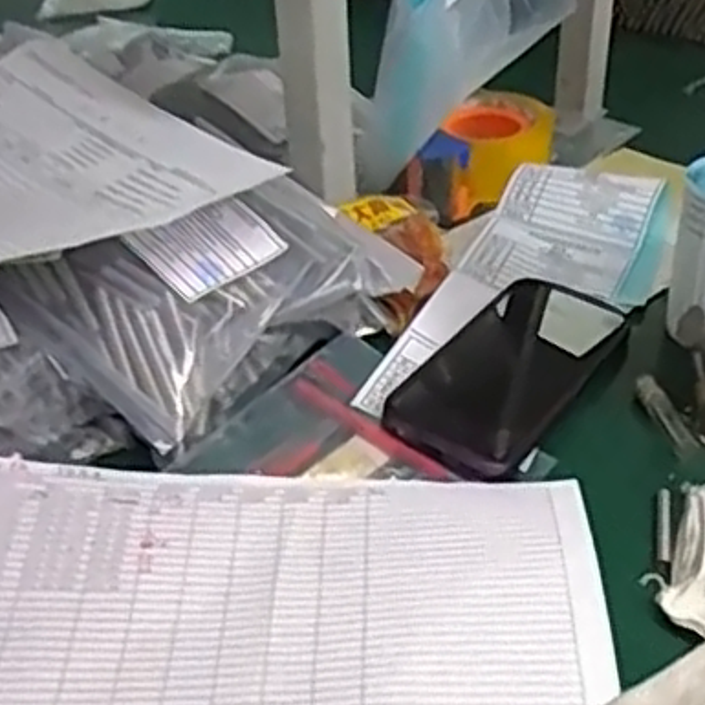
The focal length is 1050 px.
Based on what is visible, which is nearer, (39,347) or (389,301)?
(39,347)

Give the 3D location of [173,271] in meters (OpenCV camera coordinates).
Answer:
(-0.094, -0.043, 0.557)

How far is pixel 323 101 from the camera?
0.637 m

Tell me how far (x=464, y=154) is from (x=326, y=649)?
403 mm

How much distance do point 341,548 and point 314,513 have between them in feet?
0.086

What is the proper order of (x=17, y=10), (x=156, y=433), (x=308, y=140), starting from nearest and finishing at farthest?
(x=156, y=433)
(x=308, y=140)
(x=17, y=10)

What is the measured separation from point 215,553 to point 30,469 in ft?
0.339

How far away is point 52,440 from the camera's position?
0.555 metres

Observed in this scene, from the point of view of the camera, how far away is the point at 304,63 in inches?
24.37

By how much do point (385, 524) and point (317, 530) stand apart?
0.106 feet

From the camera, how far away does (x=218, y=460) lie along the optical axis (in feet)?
1.833

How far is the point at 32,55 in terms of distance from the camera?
0.736 metres

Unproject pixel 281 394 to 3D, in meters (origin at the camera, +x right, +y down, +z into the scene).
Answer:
(-0.040, 0.023, 0.589)

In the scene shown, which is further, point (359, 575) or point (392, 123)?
point (392, 123)

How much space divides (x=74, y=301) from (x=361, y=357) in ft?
0.540

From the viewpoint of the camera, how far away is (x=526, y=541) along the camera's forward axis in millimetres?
485

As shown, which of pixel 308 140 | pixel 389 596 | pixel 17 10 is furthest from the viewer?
pixel 17 10

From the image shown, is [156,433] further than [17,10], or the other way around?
[17,10]

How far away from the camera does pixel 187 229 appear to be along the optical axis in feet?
1.854

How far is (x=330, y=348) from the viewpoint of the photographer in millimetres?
614

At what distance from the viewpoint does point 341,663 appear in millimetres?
446

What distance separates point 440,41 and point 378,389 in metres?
0.235

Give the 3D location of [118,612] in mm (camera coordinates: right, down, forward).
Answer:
(-104, 115, 473)
